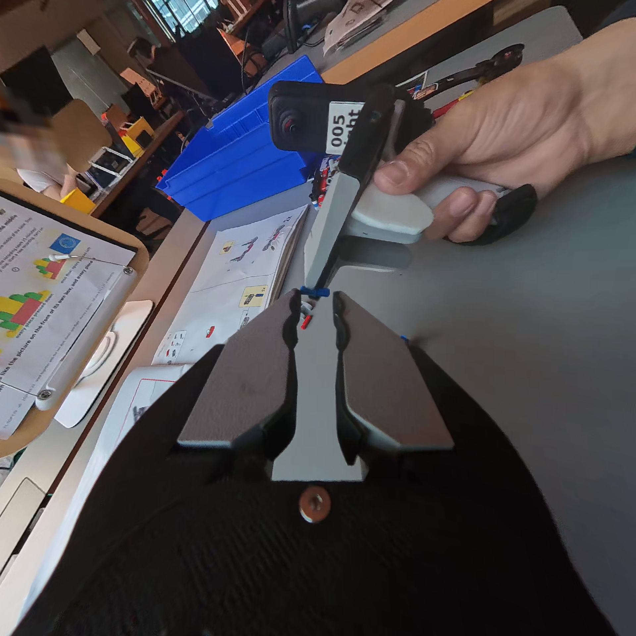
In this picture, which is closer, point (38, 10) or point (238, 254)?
point (238, 254)

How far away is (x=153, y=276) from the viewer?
1.815ft

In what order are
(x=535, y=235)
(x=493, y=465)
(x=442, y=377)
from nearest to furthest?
(x=493, y=465) < (x=442, y=377) < (x=535, y=235)

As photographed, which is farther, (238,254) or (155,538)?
(238,254)

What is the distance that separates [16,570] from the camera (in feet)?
0.961

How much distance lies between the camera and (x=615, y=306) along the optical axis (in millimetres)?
156

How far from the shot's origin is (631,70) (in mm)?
139

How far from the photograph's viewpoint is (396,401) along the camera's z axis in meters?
0.074

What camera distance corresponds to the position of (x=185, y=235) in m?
0.590

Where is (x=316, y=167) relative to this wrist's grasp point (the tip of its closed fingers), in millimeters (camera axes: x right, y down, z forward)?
(-2, -233, 288)

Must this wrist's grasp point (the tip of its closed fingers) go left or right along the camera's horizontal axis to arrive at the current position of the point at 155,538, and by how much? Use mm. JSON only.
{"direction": "left", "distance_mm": 27}

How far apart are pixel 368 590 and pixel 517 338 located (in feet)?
0.593

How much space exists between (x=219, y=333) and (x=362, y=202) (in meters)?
0.244

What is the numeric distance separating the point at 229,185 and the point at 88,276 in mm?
257

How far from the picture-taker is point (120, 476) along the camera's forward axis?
5.8 centimetres

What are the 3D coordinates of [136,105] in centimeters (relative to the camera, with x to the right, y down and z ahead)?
(-235.2, -275.5, 345.4)

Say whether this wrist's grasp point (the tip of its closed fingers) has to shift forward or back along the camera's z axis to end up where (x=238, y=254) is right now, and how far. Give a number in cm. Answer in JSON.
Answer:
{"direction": "forward", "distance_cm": 25.5}

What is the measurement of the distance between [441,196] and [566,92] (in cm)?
7.2

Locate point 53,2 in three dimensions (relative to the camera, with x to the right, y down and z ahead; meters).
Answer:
(-4.167, -4.970, 4.199)

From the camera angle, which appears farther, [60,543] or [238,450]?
[60,543]

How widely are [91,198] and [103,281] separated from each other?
1824mm

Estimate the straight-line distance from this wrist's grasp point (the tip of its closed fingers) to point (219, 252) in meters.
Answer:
0.349

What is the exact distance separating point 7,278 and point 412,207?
0.491m

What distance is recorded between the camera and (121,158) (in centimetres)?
169.4

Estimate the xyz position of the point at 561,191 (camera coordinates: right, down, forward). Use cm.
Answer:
(19.0, -9.9, 20.8)

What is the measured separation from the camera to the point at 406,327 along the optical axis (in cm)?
21.4

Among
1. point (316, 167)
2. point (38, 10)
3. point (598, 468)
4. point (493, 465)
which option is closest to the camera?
point (493, 465)
